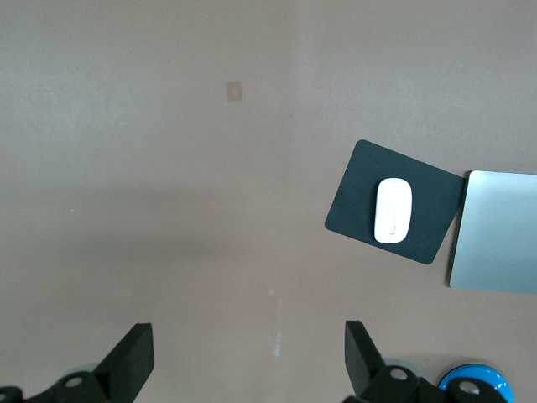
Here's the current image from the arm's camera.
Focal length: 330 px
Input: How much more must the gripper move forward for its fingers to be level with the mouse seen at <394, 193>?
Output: approximately 37 cm
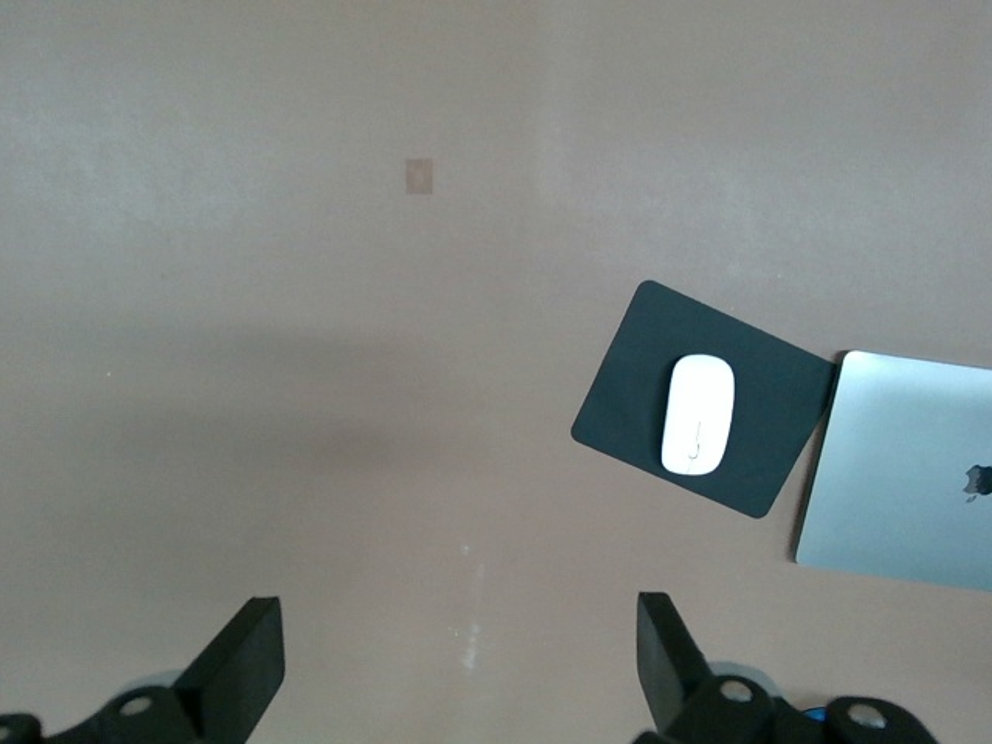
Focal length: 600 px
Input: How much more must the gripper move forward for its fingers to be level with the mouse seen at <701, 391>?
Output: approximately 37 cm
